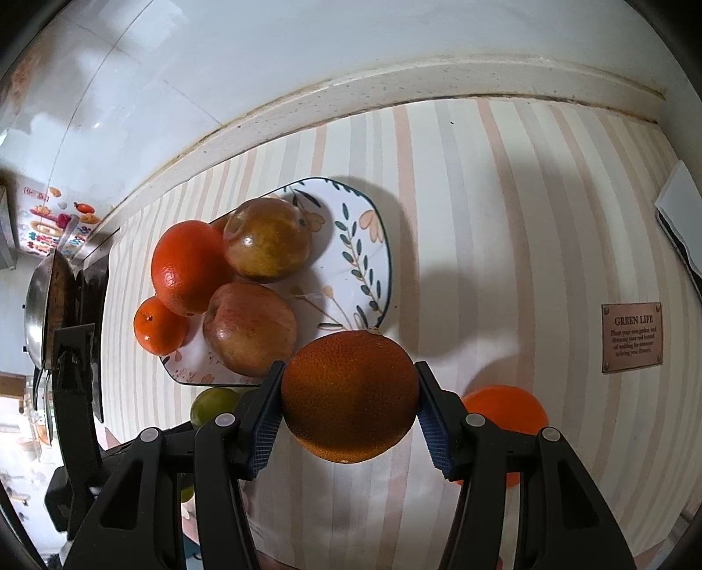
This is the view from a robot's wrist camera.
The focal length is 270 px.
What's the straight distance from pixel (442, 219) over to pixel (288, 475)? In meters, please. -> 0.244 m
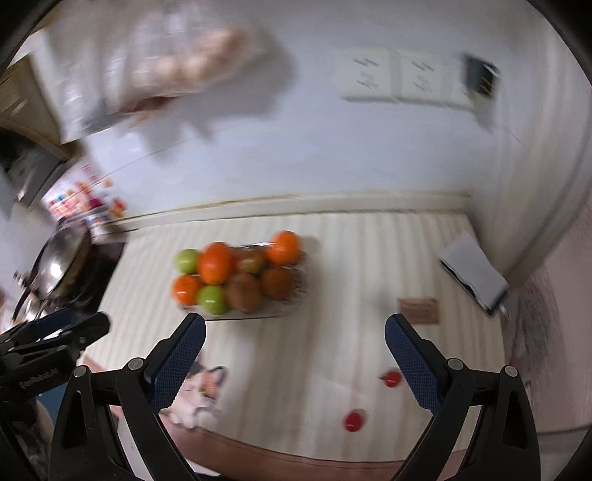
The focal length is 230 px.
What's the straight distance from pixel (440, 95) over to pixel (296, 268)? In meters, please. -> 0.407 m
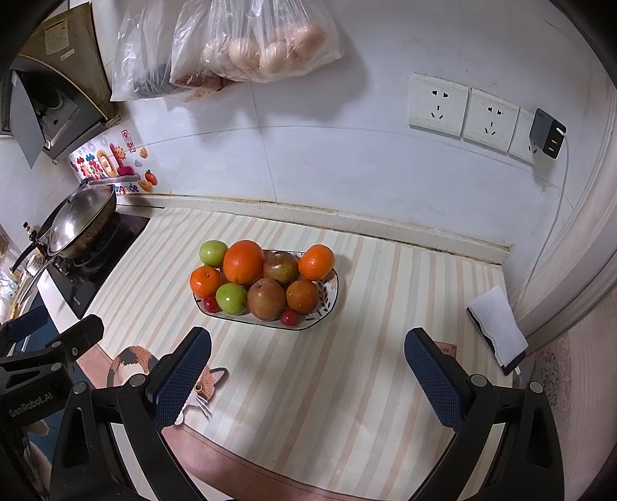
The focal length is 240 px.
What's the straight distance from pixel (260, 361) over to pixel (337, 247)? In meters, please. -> 0.273 m
